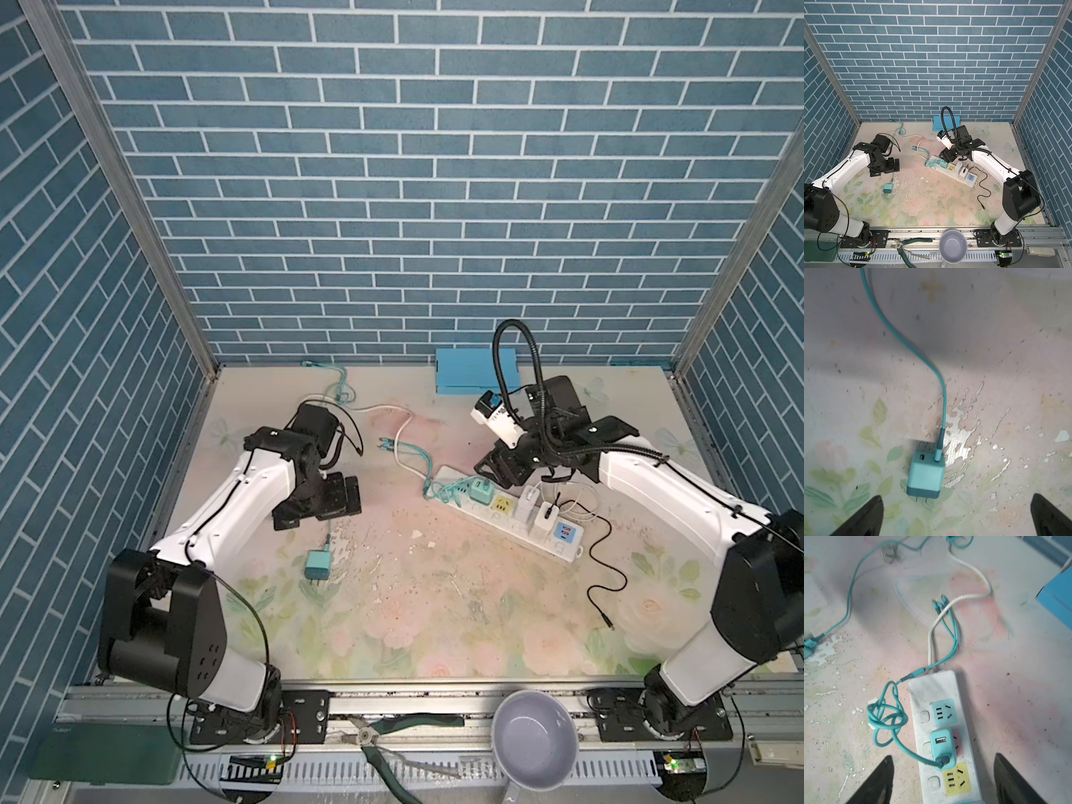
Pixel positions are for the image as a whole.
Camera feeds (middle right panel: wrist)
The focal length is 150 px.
the loose mint plug @ (x=925, y=476) L-R distance from jaws: left by 4 cm
the loose mint plug @ (x=925, y=476) approach depth from the jaw tips: 6 cm
